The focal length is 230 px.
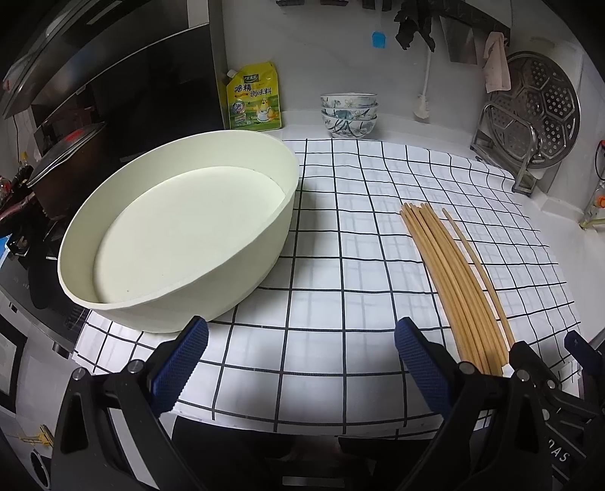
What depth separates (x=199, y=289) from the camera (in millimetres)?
131

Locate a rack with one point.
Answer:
[536,113]

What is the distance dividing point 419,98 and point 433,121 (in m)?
0.079

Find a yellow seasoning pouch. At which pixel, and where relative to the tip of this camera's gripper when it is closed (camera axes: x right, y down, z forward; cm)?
(255, 97), offset (-11.0, -40.1, 31.7)

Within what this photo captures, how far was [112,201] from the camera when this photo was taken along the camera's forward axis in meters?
0.248

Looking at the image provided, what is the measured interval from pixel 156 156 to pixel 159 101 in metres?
0.264

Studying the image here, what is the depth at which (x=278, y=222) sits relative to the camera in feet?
0.535

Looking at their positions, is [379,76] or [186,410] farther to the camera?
[379,76]

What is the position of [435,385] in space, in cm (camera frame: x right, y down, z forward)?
(4.8, 4.8, 6.4)

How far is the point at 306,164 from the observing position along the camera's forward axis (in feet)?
1.190

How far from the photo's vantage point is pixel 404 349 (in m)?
0.096

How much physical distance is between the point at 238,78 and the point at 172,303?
0.533m

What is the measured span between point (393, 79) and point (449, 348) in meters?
0.561

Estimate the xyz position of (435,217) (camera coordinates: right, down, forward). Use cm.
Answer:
(17.9, -4.8, 27.2)

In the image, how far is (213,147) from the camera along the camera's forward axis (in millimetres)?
303

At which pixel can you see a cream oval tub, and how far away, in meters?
[181,234], 0.229 meters

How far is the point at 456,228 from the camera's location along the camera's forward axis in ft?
0.855

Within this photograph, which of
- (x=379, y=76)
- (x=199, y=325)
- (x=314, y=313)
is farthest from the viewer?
(x=379, y=76)

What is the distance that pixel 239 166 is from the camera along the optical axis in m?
0.313

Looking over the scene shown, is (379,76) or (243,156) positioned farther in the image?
(379,76)
